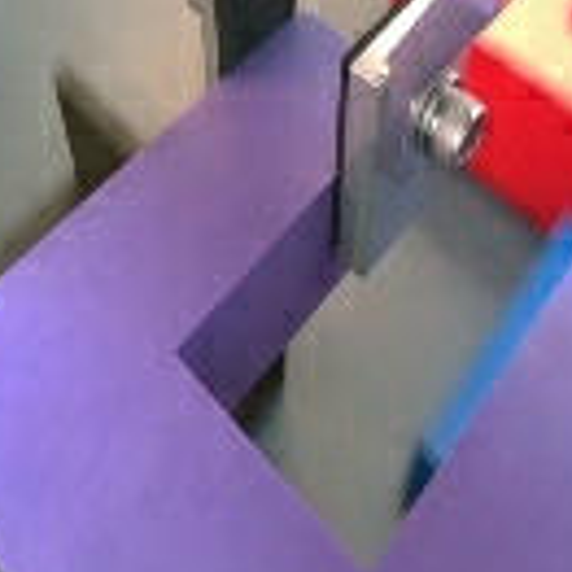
> quick q: the spot at pixel (299, 19) under 12 inches from the cam?
yes
> Which one is closer to the lens, the spot at pixel (360, 547) or the spot at pixel (28, 456), in this image?
the spot at pixel (28, 456)
> Kindly provide the distance between the spot at pixel (242, 508) and the spot at pixel (281, 565).
0.4 inches or so.
> Please determine whether the spot at pixel (403, 128) is closer to the camera than the spot at pixel (242, 508).
no
> What's the camera's distance to the spot at pixel (281, 565)?
It's 3.9 inches away.
> Estimate depth: the spot at pixel (569, 355).
Depth: 4.6 inches.
